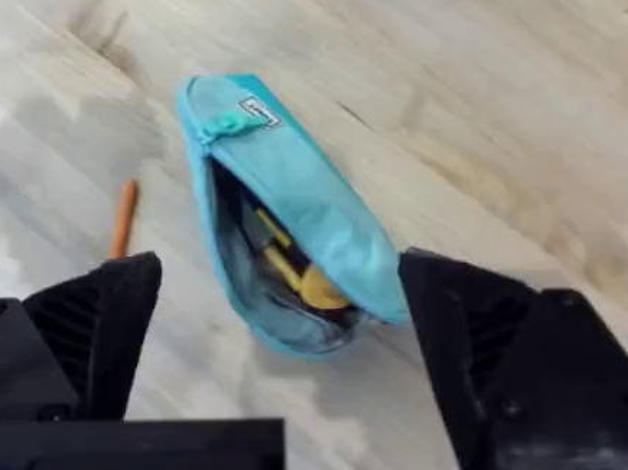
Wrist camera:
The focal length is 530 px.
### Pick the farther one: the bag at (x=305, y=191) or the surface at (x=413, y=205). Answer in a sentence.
Checking the bag at (x=305, y=191) against the surface at (x=413, y=205), the farther from the camera turns out to be the surface at (x=413, y=205).

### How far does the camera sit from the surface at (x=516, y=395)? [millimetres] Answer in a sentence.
From the viewpoint of this photo, the surface at (x=516, y=395) is 116 millimetres away.

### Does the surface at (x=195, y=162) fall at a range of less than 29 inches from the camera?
Yes.

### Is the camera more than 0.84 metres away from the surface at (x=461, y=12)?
No.

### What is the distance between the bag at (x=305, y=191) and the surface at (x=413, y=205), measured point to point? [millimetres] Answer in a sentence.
The 3D distance between the bag at (x=305, y=191) and the surface at (x=413, y=205) comes to 113 millimetres.

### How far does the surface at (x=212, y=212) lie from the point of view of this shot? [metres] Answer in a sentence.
Seen from the camera, the surface at (x=212, y=212) lies at a depth of 0.346 metres.

